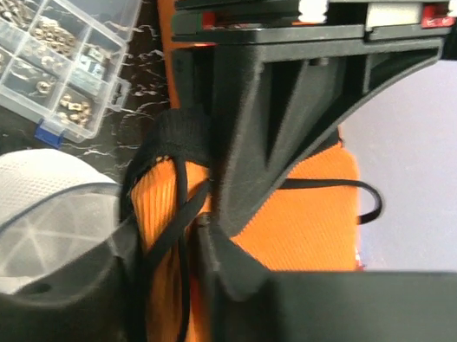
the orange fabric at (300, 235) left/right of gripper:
right
